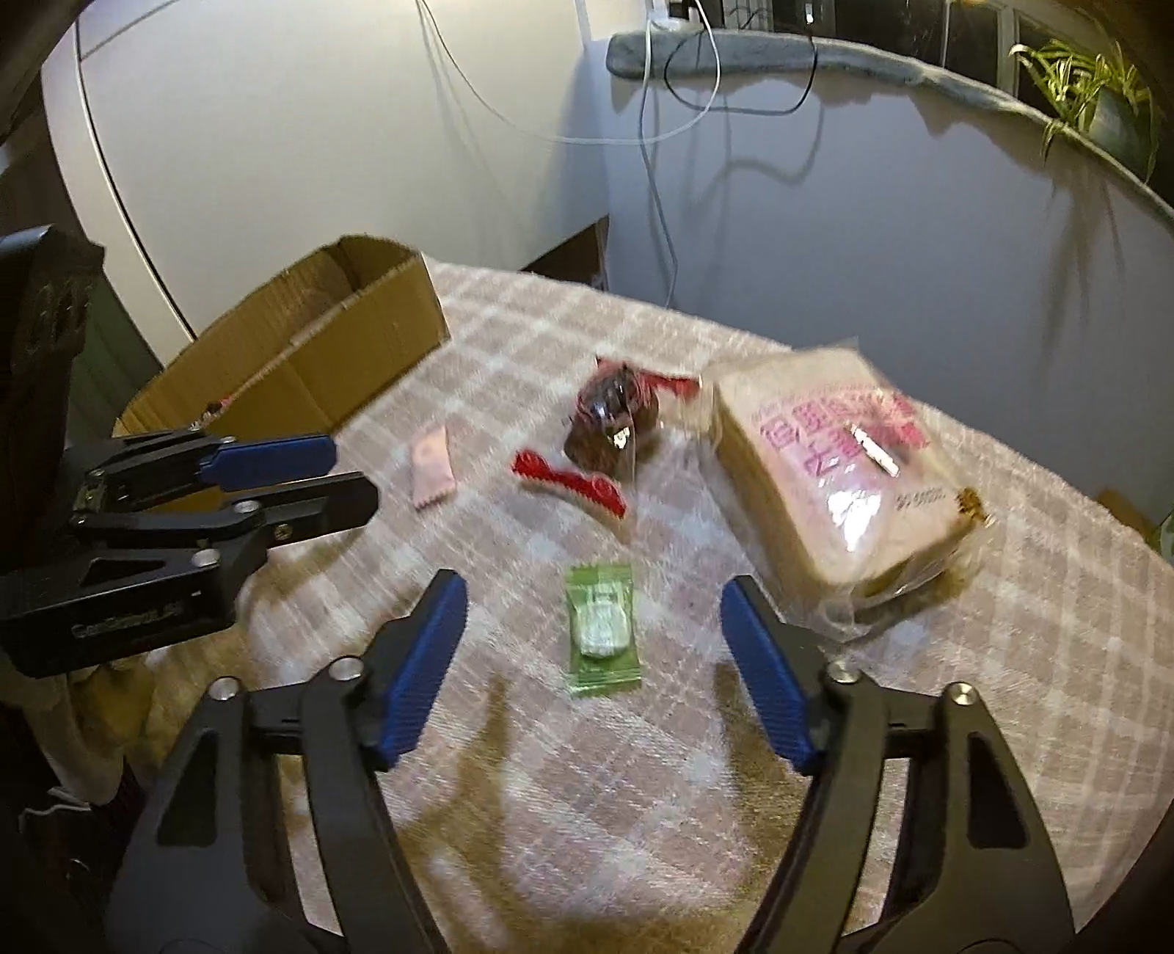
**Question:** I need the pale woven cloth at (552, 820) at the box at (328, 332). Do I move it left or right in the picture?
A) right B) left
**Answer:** B

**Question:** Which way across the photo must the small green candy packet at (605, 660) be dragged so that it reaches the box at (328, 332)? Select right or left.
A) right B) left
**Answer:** B

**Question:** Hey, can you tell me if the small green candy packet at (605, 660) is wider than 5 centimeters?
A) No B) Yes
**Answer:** A

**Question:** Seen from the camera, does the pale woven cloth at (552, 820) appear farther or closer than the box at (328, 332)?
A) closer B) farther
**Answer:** A

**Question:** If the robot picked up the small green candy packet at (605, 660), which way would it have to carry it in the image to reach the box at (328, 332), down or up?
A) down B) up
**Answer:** B

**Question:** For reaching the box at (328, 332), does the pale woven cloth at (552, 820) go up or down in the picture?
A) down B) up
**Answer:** B

